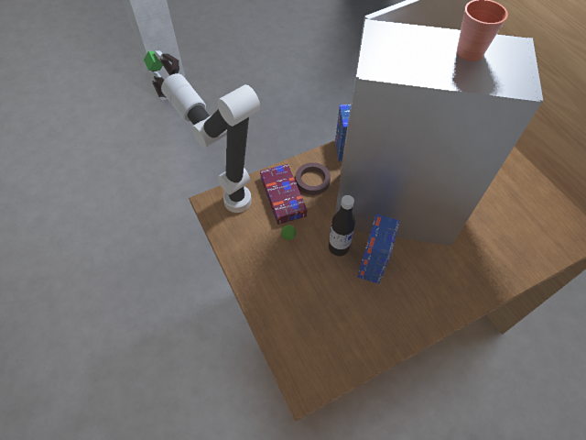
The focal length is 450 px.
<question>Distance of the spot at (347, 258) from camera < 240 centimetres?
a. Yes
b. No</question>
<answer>a.</answer>
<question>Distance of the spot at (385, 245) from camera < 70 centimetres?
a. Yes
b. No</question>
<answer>b.</answer>
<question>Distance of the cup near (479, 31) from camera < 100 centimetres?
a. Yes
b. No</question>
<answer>a.</answer>
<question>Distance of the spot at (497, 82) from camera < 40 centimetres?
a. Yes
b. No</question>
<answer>b.</answer>
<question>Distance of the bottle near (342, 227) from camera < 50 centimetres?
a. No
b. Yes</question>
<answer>a.</answer>
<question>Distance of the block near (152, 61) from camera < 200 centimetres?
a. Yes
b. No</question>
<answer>a.</answer>
